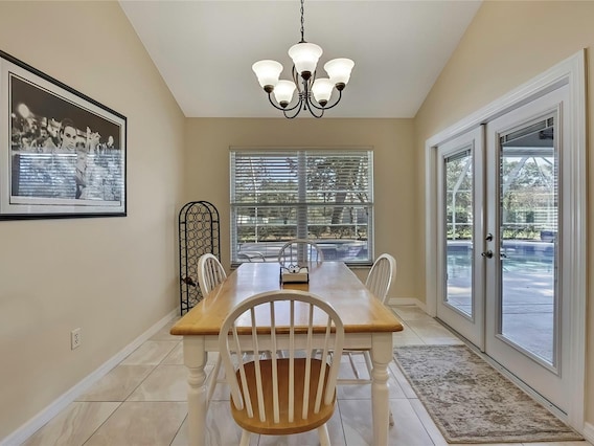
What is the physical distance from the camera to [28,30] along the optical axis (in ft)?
5.99

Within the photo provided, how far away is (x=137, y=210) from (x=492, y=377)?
309cm

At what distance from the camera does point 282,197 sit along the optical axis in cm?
400

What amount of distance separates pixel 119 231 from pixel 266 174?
1.80 meters

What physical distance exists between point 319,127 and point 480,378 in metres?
2.97

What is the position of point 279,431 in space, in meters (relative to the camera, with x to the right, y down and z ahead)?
(-0.06, 0.75, 1.19)

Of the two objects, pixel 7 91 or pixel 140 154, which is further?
pixel 140 154

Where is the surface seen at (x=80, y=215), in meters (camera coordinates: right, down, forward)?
(-1.41, -0.05, 2.20)

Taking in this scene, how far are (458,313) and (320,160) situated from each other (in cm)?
223

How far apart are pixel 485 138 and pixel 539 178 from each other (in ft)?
2.21

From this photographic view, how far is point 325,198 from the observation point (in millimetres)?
3997

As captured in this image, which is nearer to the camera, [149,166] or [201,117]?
[149,166]

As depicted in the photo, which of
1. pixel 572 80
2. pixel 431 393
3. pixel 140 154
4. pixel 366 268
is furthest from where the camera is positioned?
pixel 366 268

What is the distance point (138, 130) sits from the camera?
2.97 meters

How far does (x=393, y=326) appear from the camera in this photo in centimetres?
130

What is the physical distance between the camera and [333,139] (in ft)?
12.9

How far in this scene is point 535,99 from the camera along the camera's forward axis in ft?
6.62

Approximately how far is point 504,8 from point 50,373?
3.73 meters

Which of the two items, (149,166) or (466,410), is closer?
(466,410)

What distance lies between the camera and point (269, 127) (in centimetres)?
394

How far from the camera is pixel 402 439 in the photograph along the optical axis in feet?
5.50

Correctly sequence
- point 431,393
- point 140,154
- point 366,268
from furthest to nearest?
point 366,268 → point 140,154 → point 431,393

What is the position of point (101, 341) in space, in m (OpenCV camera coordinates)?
(-1.41, 0.86, 2.45)
